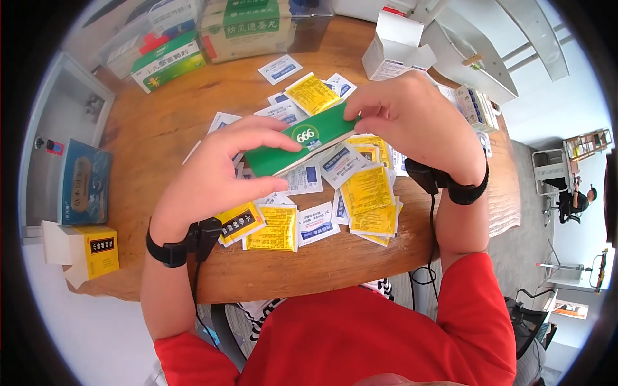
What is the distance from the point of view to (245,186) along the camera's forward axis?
18.2cm

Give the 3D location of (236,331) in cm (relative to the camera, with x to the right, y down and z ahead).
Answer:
(-50.4, 81.6, 93.4)

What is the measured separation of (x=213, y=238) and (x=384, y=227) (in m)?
0.25

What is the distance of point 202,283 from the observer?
26.0cm

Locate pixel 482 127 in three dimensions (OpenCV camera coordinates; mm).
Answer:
(401, -174, 334)

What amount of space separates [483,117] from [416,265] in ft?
1.27

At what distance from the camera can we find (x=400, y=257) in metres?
0.32

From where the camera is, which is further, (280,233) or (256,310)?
(256,310)

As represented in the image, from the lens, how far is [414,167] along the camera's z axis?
0.648 ft

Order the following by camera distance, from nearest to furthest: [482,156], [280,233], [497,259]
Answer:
[482,156] → [280,233] → [497,259]

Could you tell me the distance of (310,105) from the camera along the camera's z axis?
0.29 m

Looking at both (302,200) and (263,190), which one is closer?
(263,190)

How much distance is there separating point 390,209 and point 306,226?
5.38 inches

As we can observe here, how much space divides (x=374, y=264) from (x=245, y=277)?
0.21 metres

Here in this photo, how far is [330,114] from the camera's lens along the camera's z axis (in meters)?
0.22

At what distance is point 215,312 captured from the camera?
38.9 cm

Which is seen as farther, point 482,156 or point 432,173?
point 432,173

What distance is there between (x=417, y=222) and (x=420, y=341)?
8.30 inches

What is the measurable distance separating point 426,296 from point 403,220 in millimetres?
326

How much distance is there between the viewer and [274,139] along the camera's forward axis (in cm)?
18.2

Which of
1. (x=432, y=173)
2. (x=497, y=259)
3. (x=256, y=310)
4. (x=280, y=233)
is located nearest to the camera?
(x=432, y=173)

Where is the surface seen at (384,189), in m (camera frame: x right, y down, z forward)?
(0.102, -0.014, 0.295)

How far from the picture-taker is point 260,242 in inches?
10.67
